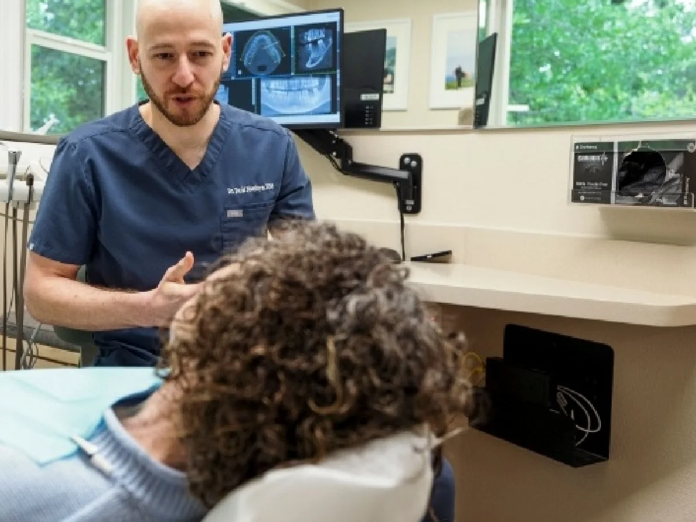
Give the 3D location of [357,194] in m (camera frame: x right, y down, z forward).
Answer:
(0.02, -0.20, 2.65)

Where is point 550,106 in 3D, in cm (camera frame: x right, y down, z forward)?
(48, -37, 219)

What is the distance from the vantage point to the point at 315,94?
263 cm

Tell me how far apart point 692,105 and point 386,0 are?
1172 mm

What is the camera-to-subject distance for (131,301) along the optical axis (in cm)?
124

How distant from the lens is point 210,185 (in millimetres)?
1480

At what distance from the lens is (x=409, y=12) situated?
2.72m

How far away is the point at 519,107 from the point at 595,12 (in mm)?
271

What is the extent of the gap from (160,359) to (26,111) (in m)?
2.89

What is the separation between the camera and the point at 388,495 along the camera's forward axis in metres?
0.62

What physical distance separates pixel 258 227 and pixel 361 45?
1.25m

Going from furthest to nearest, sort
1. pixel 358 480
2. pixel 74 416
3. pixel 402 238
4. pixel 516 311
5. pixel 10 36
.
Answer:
1. pixel 10 36
2. pixel 402 238
3. pixel 516 311
4. pixel 74 416
5. pixel 358 480

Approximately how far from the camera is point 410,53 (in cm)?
268

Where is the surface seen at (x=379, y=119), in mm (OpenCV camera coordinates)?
(83, -413, 2589)

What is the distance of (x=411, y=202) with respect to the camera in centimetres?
249

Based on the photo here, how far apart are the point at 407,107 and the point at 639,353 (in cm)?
102

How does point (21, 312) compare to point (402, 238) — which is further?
point (402, 238)

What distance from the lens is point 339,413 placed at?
2.19 ft

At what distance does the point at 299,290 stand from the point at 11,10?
10.0 feet

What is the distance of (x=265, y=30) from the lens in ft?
8.72

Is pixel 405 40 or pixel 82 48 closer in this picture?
pixel 405 40

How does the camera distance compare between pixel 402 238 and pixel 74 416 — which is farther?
pixel 402 238

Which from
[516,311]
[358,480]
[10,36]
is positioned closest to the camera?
[358,480]
